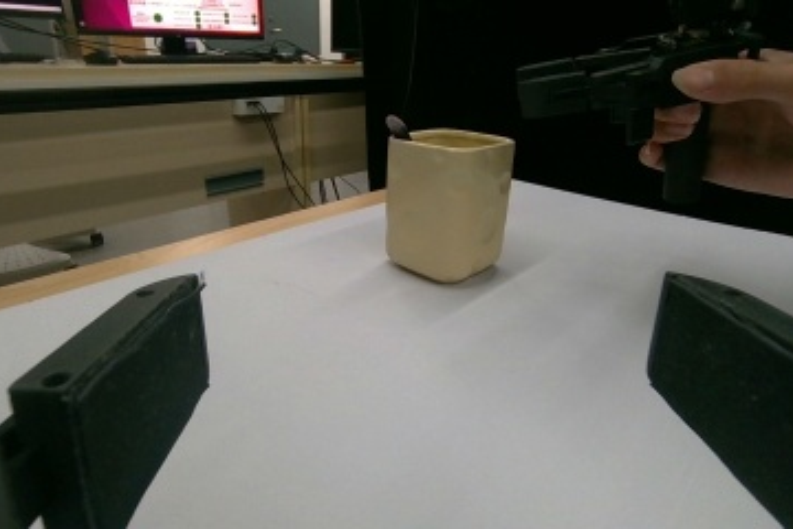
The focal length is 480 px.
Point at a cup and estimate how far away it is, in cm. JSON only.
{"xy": [450, 166], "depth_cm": 34.3}
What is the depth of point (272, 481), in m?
0.210
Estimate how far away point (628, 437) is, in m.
0.237
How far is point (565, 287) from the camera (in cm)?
38.8
